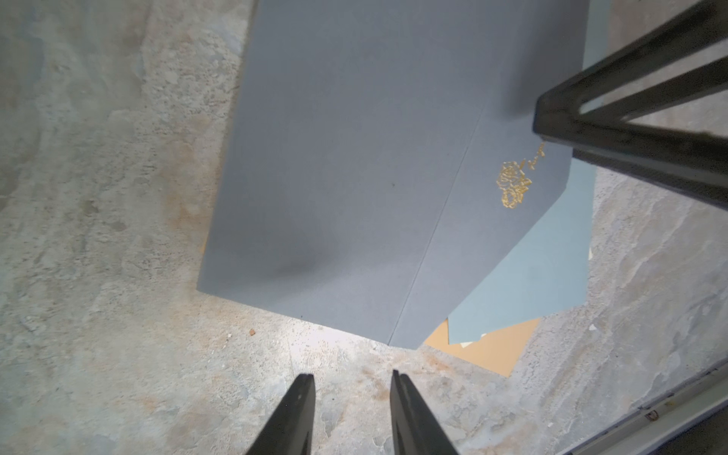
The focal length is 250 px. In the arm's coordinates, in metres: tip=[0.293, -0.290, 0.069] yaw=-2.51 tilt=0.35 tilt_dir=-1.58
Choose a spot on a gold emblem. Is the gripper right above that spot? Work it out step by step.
Gold emblem: pixel (512, 185)
Going straight down, the gripper lands at: (334, 315)
Offset right in the picture ≈ 0.098 m
Offset up in the picture ≈ 0.068 m
Picture right, in the arm's axes = (cos(yaw), sin(yaw)) = (cos(-2.51), sin(-2.51)) = (-0.807, -0.590)
Picture up, in the arm's axes = (-sin(yaw), cos(yaw)) = (0.590, -0.807)
Move = offset right × picture right + offset up × picture up = 0.098 × (-0.807, -0.590) + 0.068 × (0.590, -0.807) = (-0.039, -0.113) m
Goal = tip + move = (0.293, -0.290) + (-0.039, -0.113) = (0.254, -0.403) m
Length of the move = √((-0.039)² + (-0.113)²) = 0.120 m
Lined up (within 0.02 m)? 0.120 ≥ 0.02, so no
